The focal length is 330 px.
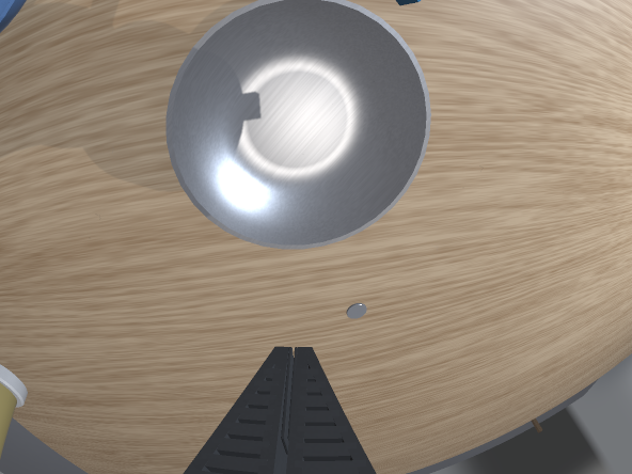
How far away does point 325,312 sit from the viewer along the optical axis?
0.930 ft

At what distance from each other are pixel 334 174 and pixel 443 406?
1.512ft

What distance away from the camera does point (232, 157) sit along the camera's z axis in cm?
18.8

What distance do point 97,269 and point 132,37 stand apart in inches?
6.72

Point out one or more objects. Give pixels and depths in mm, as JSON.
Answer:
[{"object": "bowl", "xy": [298, 121], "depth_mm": 187}, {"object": "coin", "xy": [357, 311], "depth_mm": 288}]

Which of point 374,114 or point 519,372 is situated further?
point 519,372

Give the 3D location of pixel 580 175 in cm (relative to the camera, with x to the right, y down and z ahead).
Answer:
(27.4, -6.3, 25.9)

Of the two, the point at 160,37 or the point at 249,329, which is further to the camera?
the point at 249,329

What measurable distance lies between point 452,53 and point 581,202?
0.798ft

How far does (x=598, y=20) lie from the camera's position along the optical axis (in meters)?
0.17

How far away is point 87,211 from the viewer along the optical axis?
19.2cm

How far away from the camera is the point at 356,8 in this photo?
131 millimetres

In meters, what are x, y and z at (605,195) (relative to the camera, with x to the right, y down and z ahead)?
(0.351, -0.049, 0.286)

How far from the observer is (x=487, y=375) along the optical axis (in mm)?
444

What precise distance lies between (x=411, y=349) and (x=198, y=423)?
0.938 feet

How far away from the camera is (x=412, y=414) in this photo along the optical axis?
45.8 centimetres

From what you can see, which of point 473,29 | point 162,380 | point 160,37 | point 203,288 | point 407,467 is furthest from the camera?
point 407,467

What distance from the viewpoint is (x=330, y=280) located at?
26.4 cm
